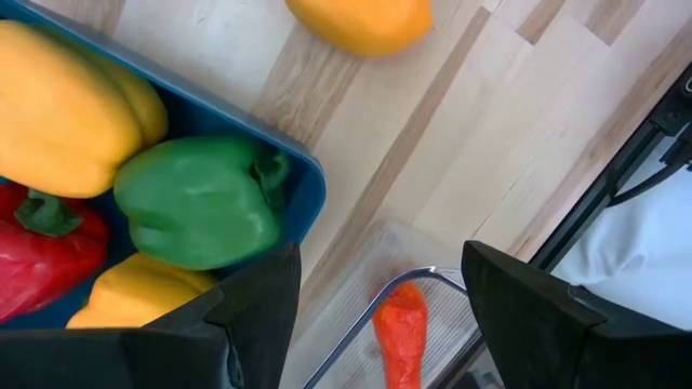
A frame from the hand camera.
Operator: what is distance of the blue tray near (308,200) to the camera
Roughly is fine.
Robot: ~7 inches.
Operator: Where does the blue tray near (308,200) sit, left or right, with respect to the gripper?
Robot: Left.
